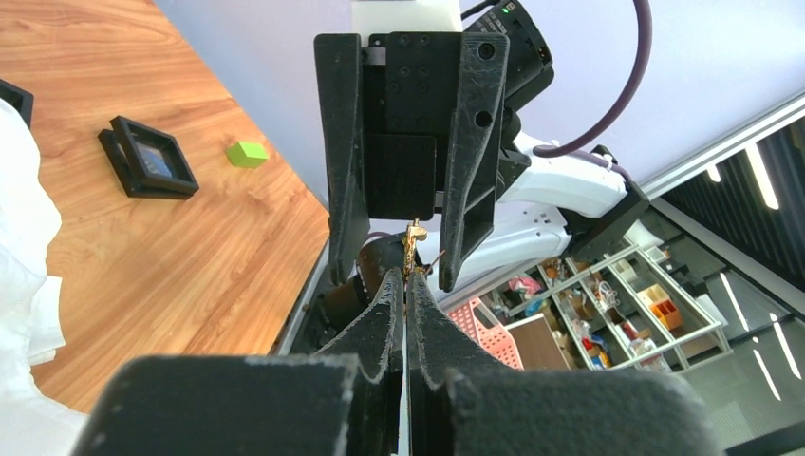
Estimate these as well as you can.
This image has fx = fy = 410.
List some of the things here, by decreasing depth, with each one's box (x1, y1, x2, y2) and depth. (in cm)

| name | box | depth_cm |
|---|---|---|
| brown cardboard box | [568, 292, 596, 320] | 461.3 |
| orange box | [650, 299, 683, 331] | 428.1 |
| metal storage shelf | [440, 239, 729, 370] | 406.1 |
| green cube | [227, 142, 268, 168] | 54.2 |
| black photo frame | [99, 116, 199, 200] | 38.3 |
| white cloth | [0, 100, 85, 456] | 20.0 |

